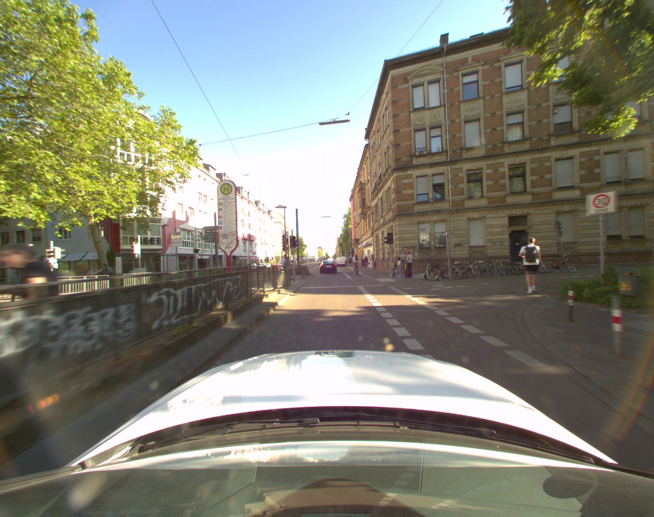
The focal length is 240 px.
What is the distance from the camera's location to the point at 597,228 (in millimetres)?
16327

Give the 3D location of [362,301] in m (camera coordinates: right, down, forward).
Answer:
(1.02, 1.44, 8.14)

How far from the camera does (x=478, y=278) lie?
13705 mm

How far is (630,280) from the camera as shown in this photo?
685cm

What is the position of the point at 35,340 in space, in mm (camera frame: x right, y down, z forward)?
(-2448, 683, 2024)

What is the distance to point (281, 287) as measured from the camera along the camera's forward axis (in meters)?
11.5

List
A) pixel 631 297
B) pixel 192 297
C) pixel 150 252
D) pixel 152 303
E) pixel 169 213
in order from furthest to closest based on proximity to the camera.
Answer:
pixel 169 213, pixel 150 252, pixel 631 297, pixel 192 297, pixel 152 303

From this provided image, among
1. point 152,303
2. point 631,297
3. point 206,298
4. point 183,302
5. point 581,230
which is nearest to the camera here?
point 152,303

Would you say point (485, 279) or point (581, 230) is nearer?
point (485, 279)

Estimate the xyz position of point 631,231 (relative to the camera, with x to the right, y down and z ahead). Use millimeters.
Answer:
(19721, -1662, 16065)

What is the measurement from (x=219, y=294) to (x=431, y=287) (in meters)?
9.22

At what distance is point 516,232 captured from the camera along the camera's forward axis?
1804 cm

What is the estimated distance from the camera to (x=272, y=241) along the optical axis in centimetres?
7786

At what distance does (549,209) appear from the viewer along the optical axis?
17054 mm

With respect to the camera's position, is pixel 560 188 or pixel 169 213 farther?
pixel 169 213

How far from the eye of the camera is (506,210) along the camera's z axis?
17716mm

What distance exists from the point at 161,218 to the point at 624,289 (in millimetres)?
35049

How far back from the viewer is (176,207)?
30.9m

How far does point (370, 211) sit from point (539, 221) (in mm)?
18852

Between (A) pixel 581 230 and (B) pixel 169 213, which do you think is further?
(B) pixel 169 213

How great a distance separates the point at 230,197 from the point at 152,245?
26099 mm

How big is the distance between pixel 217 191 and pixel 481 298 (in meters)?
8.83

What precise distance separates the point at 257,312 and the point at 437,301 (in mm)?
5488
